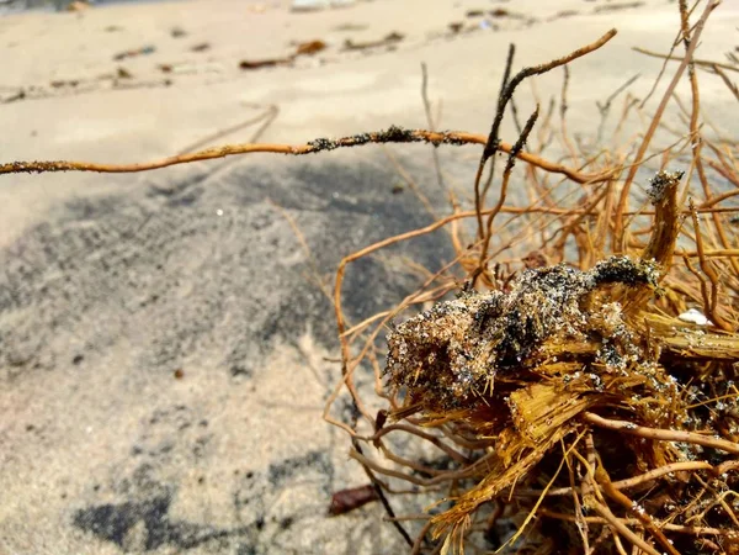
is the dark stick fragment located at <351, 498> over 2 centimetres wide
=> no
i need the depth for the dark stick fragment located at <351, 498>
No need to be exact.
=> 36 centimetres
